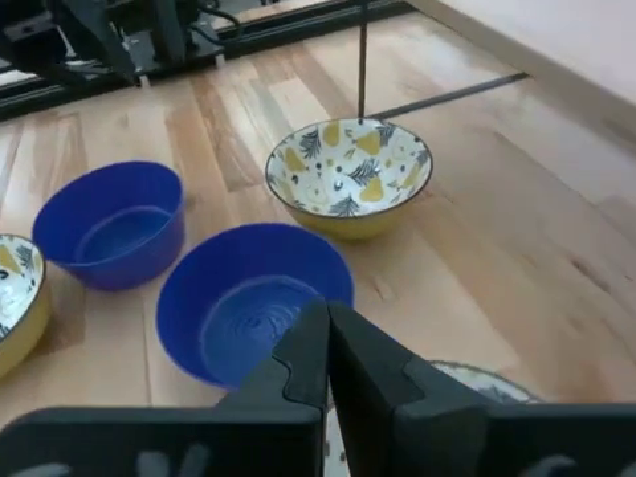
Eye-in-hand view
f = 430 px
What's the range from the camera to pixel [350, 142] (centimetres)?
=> 36.7
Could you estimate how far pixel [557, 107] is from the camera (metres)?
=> 0.448
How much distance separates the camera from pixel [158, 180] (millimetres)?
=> 363
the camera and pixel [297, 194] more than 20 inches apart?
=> No
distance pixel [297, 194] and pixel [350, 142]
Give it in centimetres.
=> 6.5
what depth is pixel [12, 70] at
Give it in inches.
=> 23.8
